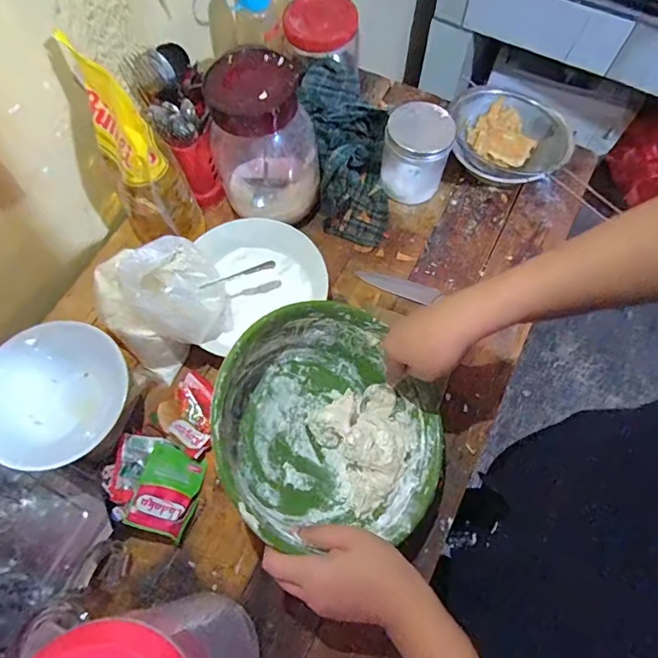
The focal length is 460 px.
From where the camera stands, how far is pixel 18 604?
47.6cm

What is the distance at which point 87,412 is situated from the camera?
19.77 inches

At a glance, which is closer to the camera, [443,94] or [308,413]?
[308,413]

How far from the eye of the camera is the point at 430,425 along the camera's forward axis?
49.6 centimetres

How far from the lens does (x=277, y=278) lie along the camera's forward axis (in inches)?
25.07

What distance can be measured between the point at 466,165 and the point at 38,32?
529 millimetres

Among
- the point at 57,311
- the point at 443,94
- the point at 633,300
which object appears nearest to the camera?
the point at 633,300

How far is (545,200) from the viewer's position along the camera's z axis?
0.682 metres

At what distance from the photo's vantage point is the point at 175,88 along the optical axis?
61.8 centimetres

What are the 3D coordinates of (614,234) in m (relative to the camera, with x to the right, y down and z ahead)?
(0.208, -0.069, 0.336)

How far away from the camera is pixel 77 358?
1.717 ft

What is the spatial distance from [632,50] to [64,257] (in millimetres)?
1377

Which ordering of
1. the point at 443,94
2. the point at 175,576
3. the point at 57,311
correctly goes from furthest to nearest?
the point at 443,94 → the point at 57,311 → the point at 175,576

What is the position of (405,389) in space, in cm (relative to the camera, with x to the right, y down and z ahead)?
(8.6, 6.8, 51.9)

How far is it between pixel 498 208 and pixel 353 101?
26.1 centimetres

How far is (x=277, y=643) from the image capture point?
473mm

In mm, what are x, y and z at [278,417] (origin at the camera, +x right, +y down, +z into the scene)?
(-54, 95, 497)

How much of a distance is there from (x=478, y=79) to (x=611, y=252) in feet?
4.545

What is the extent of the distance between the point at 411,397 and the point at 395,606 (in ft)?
0.695

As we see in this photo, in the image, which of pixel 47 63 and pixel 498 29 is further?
pixel 498 29

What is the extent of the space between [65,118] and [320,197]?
321mm

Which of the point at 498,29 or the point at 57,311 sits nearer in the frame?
the point at 57,311

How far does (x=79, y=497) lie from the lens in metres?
0.537
